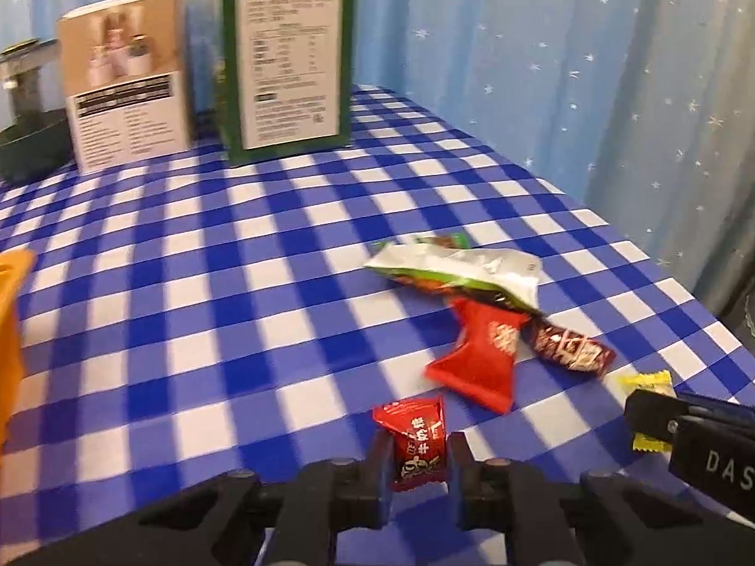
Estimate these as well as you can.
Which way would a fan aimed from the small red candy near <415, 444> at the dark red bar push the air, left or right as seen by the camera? right
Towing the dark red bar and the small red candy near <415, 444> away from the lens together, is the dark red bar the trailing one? no
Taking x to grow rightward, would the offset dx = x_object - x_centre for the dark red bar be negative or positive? positive
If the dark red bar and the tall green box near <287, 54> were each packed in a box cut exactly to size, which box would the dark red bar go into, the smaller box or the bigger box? the smaller box
